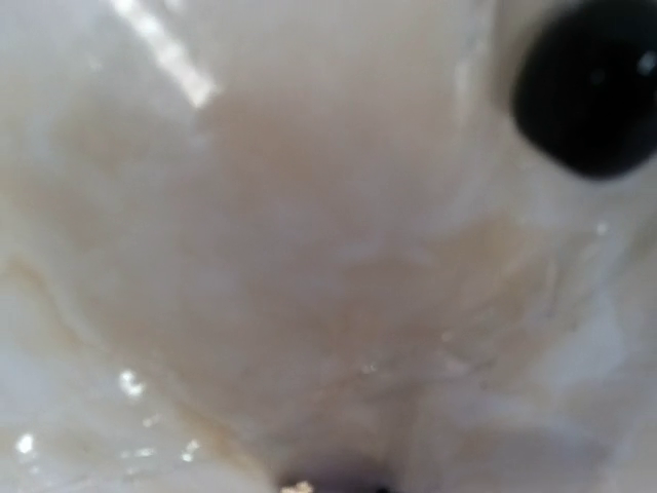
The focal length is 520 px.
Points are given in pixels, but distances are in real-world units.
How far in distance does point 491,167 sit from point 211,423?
2.36 inches

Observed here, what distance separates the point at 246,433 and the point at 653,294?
0.066m

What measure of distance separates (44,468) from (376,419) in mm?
73

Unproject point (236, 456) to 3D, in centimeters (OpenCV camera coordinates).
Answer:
(-1.5, 3.7, 8.9)

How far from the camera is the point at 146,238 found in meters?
0.063

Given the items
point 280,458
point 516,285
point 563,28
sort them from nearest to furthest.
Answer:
point 563,28
point 516,285
point 280,458

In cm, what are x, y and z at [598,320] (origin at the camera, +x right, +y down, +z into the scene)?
(3.8, 1.0, 6.6)

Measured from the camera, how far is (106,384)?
0.080m

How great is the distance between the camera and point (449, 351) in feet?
0.233

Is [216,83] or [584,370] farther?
[584,370]

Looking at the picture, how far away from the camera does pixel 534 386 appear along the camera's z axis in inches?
2.92

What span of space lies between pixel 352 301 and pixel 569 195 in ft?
0.096

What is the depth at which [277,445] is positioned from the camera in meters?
0.086

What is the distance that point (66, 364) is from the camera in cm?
7.8

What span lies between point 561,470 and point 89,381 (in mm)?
85

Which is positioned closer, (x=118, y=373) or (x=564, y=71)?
(x=564, y=71)

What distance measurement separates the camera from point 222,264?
0.064 meters

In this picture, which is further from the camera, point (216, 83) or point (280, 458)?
point (280, 458)

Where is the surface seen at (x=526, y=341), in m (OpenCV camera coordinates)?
(0.028, 0.013, 0.069)

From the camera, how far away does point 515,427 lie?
80 millimetres

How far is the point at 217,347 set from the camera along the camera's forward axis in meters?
0.073

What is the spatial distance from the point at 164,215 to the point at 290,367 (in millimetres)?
29

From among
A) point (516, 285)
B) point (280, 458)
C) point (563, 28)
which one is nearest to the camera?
point (563, 28)
